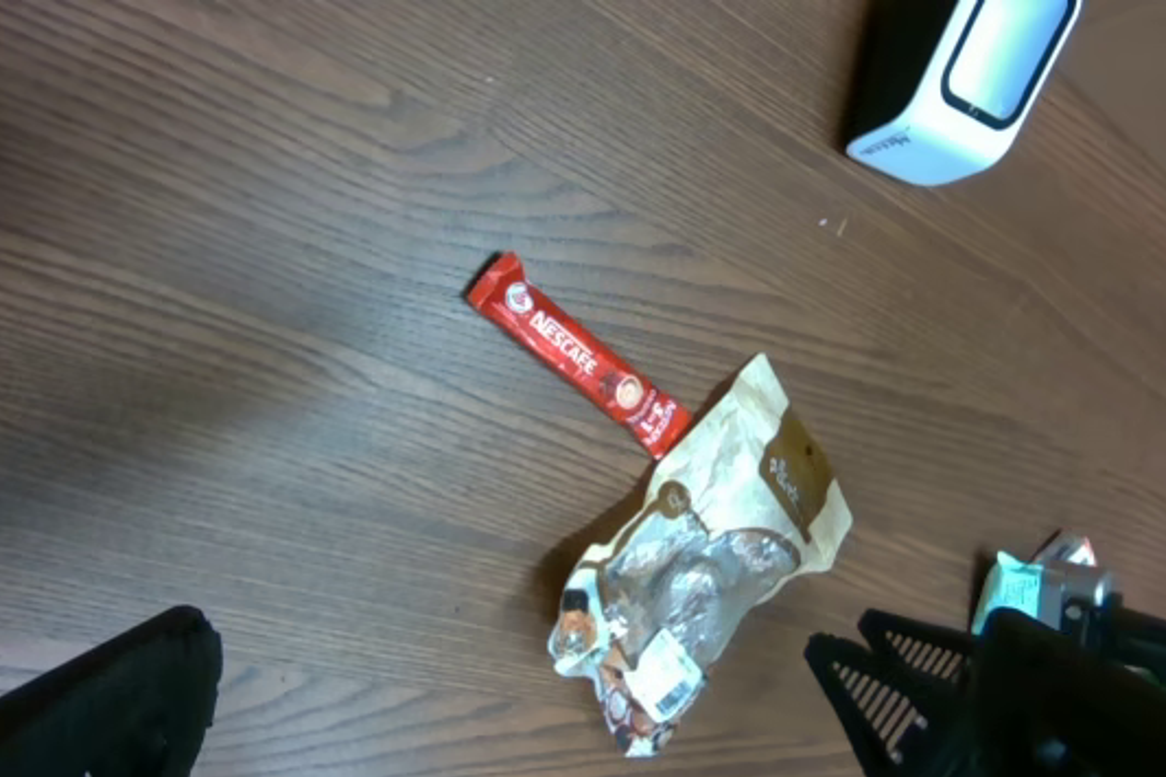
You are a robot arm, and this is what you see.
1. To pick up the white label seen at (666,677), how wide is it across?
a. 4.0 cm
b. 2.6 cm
a
